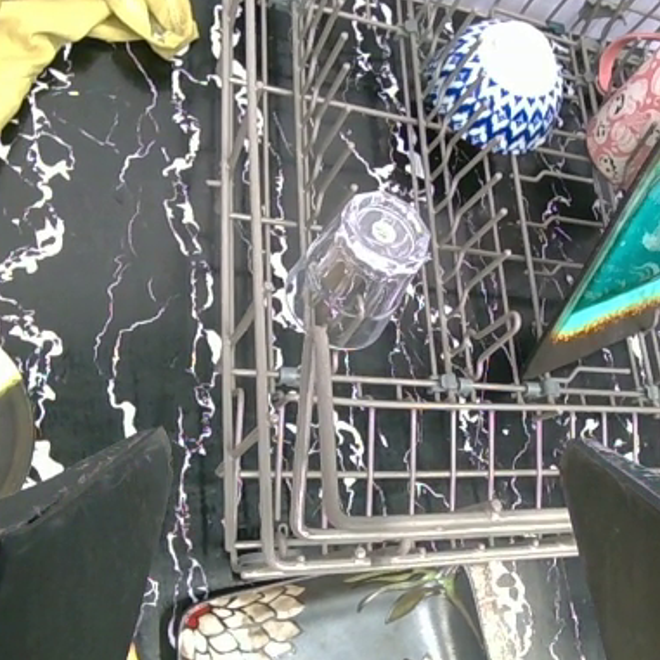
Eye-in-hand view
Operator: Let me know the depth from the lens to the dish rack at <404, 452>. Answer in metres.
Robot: Maybe 0.482 metres.
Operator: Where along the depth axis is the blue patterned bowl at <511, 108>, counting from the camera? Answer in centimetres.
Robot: 52.0 centimetres, roughly.
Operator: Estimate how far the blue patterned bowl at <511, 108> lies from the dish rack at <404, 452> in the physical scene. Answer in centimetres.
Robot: It comes to 27.7 centimetres.
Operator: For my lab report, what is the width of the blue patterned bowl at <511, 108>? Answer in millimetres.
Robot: Just about 97 millimetres.
